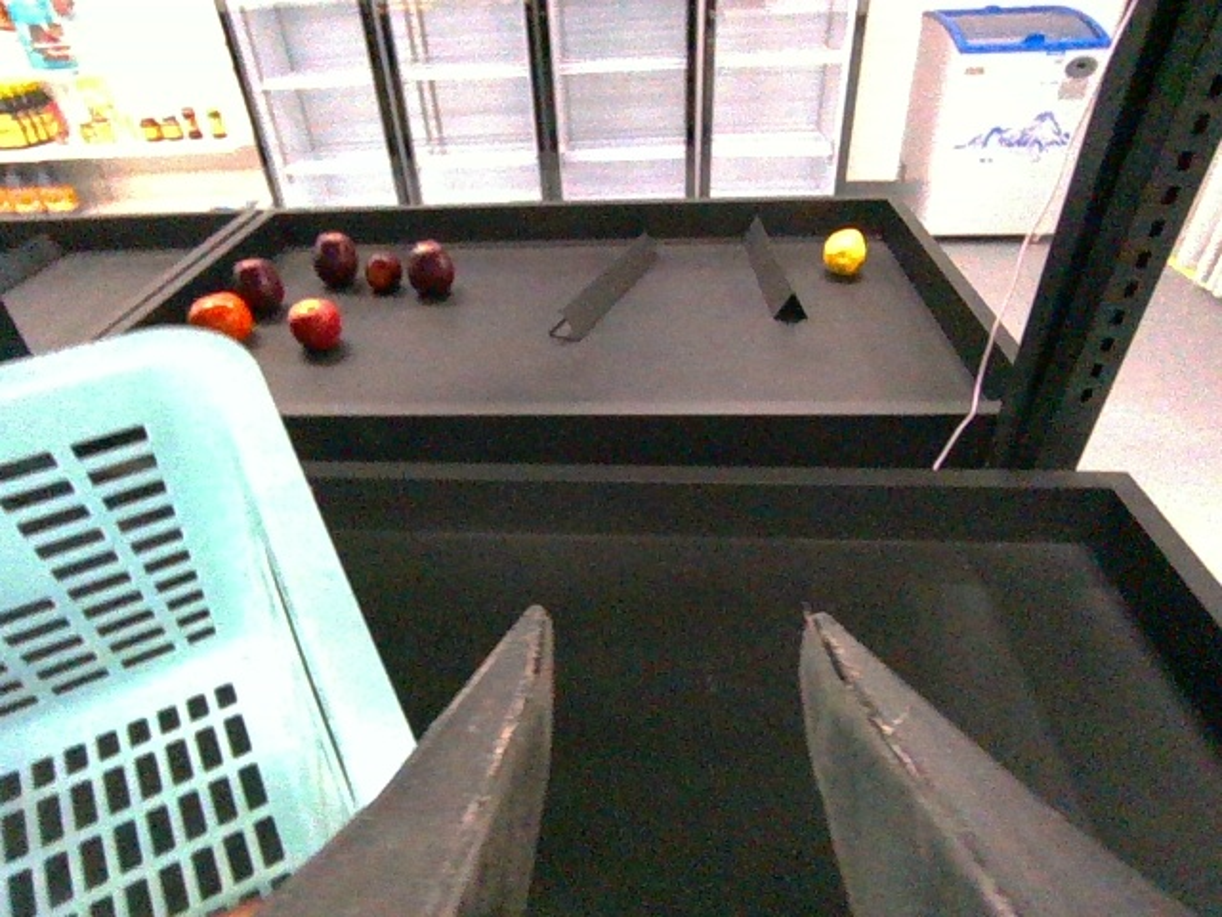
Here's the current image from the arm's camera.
the apple at x=316, y=323 width	7.2cm.
the apple at x=316, y=323 distance from lens	109.3cm.
distance the apple at x=316, y=323 to the basket at x=201, y=717	82.5cm.
